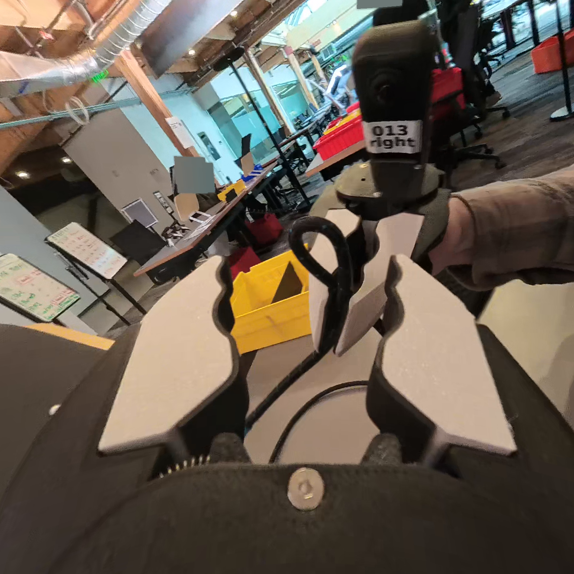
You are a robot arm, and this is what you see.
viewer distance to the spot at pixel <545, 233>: 25 centimeters.
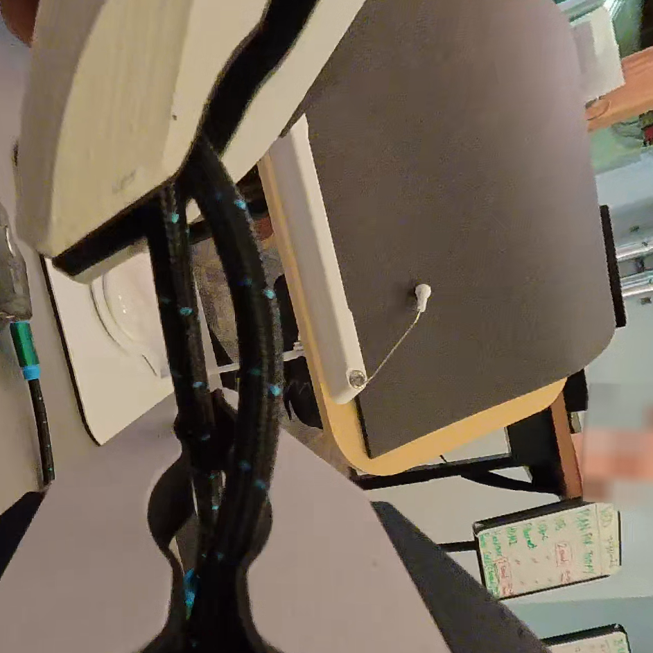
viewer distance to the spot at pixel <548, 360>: 49 centimeters.
